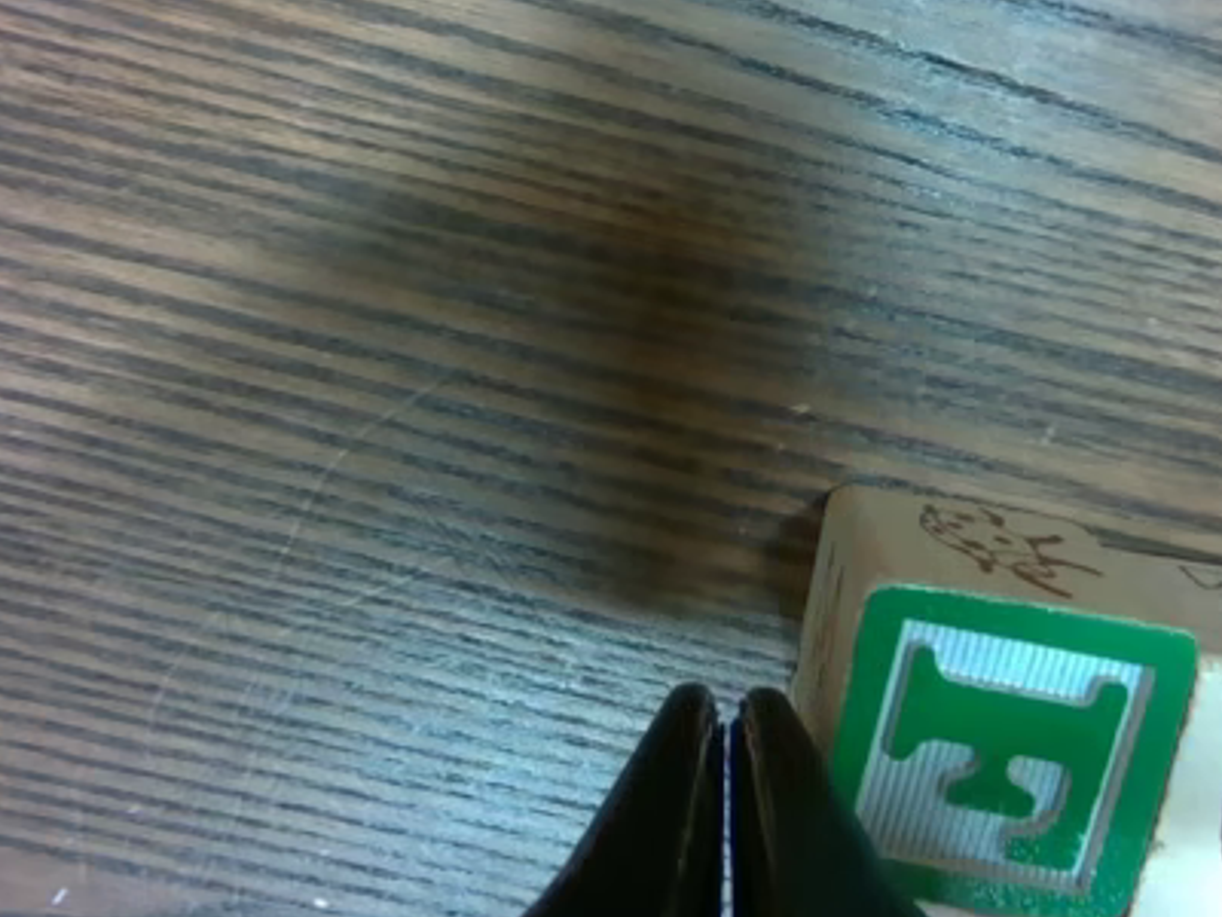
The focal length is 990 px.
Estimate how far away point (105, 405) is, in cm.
11.2
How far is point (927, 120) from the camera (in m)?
0.106
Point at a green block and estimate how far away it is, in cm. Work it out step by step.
Pixel: (1012, 719)
Endpoints: (842, 724), (1163, 788)
Size in the image = √((1163 − 842)² + (788 − 724)²) = 327 px
Real size ≈ 2.9 cm
Distance = focal length × real size ÷ size in the image = 990 × 2.9 ÷ 327 = 8.8 cm
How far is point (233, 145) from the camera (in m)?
0.107
